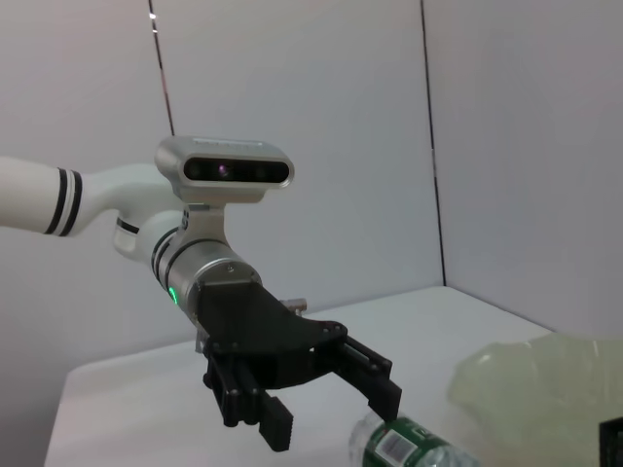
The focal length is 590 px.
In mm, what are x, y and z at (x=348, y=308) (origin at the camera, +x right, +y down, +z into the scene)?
(48, 116, 924)

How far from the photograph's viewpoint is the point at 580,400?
557 millimetres

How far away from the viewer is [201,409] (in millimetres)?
654

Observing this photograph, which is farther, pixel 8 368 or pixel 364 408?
pixel 8 368

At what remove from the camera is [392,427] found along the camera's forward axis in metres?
0.457

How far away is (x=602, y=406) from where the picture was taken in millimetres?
548

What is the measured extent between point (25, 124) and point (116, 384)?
1.180ft

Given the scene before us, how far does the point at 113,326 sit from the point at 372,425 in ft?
1.685

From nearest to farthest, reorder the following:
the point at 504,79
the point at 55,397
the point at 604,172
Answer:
the point at 604,172
the point at 504,79
the point at 55,397

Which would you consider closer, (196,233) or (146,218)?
(196,233)

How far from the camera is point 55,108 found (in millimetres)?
787

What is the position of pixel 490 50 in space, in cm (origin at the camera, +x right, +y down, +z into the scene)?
(21.8, -23.6, 75.6)

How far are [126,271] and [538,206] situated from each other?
1.855 feet

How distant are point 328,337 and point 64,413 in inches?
18.18

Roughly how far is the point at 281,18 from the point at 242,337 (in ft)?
2.013

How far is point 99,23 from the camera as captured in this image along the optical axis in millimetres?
783

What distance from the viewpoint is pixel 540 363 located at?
58.4 cm

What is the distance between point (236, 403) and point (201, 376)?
44.6 cm

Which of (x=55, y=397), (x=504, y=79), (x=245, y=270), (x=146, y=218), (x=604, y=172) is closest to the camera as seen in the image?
(x=245, y=270)

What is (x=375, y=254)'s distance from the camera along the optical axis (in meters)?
0.952

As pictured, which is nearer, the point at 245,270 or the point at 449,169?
the point at 245,270

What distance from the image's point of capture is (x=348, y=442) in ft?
1.816

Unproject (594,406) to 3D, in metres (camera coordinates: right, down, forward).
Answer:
(0.254, 0.158, 0.550)
